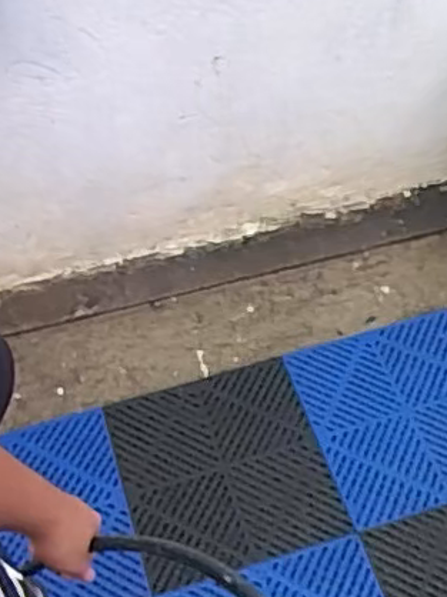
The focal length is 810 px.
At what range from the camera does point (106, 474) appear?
1.638 m

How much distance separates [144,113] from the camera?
162.7cm

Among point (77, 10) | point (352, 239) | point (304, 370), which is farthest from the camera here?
point (352, 239)

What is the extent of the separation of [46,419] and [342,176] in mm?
892

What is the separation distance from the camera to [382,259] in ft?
6.450

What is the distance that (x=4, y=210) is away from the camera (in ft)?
5.558

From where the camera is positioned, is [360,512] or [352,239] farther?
[352,239]

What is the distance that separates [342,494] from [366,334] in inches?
15.14

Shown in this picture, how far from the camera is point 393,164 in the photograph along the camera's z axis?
1.972 m

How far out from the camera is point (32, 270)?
187.4 centimetres

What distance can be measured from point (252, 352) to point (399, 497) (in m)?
0.434

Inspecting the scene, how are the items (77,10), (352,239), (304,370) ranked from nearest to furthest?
(77,10) < (304,370) < (352,239)

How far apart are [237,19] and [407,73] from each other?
1.412ft

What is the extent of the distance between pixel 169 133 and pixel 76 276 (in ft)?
1.426

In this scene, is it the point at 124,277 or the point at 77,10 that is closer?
the point at 77,10

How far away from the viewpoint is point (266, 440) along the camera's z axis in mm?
1668

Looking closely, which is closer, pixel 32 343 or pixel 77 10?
pixel 77 10

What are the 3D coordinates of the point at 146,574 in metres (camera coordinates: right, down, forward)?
(-0.142, 0.506, 1.494)

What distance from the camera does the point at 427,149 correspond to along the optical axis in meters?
1.962

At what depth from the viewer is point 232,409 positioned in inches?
67.45

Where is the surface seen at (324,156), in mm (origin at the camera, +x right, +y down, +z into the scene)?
(233, -328, 1866)

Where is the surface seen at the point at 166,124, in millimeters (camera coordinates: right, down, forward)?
(-119, -361, 1661)

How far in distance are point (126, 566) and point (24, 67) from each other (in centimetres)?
93.0
